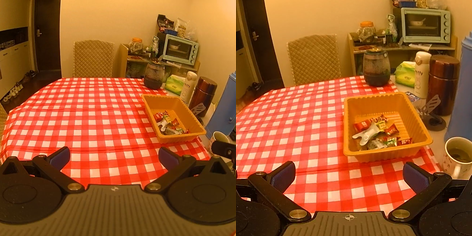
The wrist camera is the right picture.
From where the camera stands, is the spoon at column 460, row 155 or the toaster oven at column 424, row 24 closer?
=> the spoon
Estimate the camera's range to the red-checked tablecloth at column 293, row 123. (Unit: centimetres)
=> 62.8 centimetres
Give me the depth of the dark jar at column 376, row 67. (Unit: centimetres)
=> 74.6 centimetres
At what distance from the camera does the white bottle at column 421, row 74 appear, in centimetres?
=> 62.8 centimetres
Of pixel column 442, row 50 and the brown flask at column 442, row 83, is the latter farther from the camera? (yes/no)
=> no
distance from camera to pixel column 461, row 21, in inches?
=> 40.6 inches
